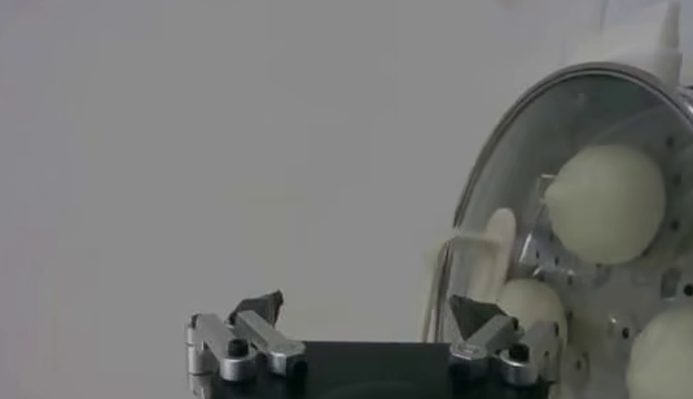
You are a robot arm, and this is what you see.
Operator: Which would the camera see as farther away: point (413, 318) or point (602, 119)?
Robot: Point (413, 318).
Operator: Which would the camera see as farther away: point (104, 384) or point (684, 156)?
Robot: Point (104, 384).
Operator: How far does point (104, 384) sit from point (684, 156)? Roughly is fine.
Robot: Around 62 cm.
